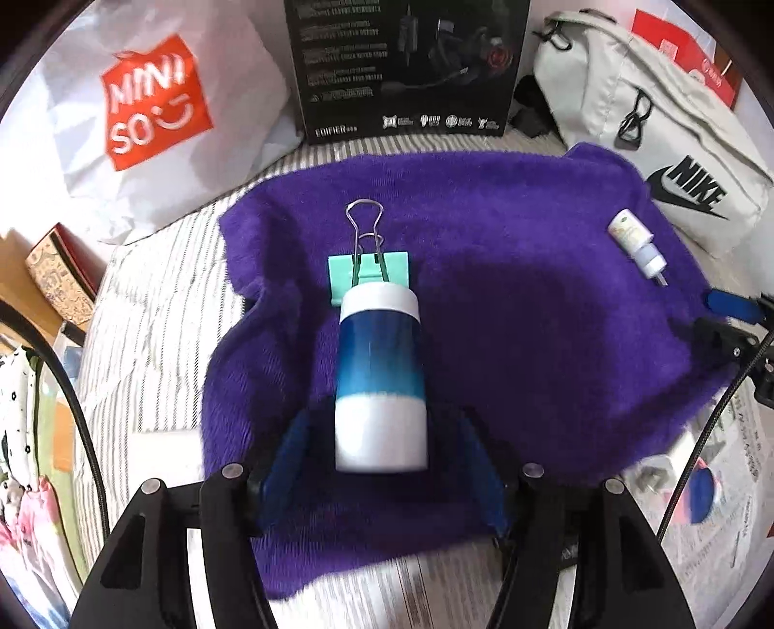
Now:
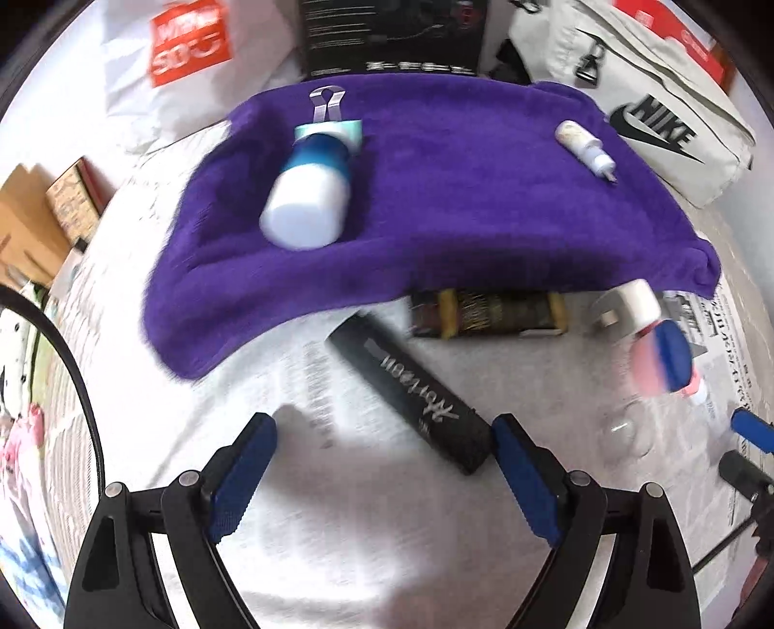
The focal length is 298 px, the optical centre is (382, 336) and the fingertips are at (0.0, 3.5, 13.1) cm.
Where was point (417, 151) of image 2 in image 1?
[475, 281]
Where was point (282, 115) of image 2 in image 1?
[297, 226]
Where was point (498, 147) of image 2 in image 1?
[559, 259]
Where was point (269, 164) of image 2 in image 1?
[302, 327]
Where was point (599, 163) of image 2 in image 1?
[653, 267]
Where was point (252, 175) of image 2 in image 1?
[288, 360]
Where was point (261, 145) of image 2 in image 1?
[287, 311]
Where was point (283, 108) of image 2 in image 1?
[296, 213]
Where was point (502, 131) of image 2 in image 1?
[557, 227]
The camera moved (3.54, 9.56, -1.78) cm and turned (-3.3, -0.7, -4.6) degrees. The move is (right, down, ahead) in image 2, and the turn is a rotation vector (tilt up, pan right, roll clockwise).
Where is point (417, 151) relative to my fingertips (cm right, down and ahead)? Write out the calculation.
Match in image 1: (475, 281)
Lens distortion: too large to triangulate
Estimated depth: about 17.5 cm
Right of the camera: about 2.4 cm
Down from the camera: about -12.8 cm
Offset = (right, down, depth) - fingertips = (2.4, -12.8, 17.5) - (0.0, 3.5, 13.1) = (2.4, -16.3, 4.4) cm
Between the fingers? no
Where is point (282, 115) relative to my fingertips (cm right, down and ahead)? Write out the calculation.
Match in image 1: (297, 226)
Lens distortion: too large to triangulate
Estimated depth: about 18.3 cm
Right of the camera: about -8.2 cm
Down from the camera: about -18.0 cm
Offset = (right, down, depth) - fingertips = (-8.2, -18.0, 18.3) - (0.0, 3.5, 13.1) = (-8.2, -21.5, 5.2) cm
Between the fingers? no
